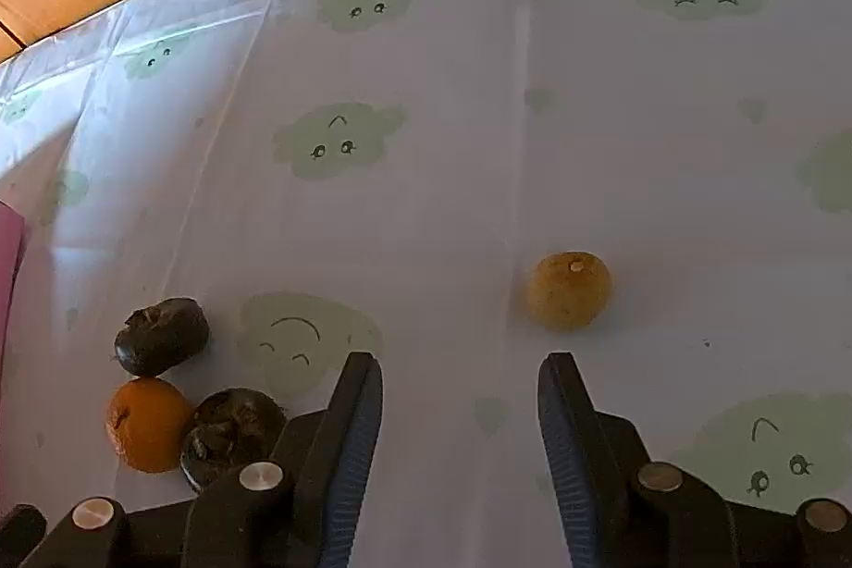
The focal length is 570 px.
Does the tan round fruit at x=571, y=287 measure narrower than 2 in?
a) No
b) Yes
b)
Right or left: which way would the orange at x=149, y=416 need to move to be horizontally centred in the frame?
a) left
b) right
b)
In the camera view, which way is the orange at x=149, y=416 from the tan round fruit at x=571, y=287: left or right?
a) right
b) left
b)
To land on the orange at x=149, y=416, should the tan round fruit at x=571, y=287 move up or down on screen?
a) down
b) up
a)
